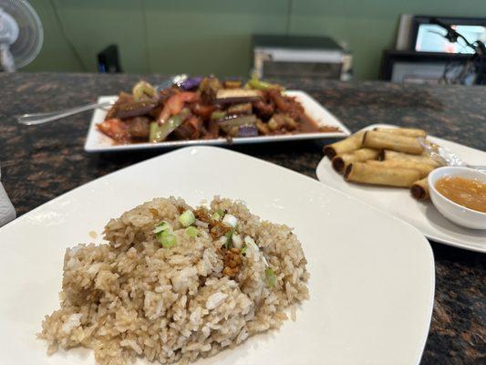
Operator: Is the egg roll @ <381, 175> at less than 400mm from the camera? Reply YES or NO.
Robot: NO
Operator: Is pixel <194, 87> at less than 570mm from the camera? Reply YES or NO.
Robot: NO
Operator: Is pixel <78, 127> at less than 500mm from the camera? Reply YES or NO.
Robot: NO
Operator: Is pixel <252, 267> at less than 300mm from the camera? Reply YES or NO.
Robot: NO
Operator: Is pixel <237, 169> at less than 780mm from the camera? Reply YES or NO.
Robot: YES
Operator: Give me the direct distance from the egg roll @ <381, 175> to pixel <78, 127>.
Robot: 375mm
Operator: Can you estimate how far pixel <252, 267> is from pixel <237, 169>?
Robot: 150mm
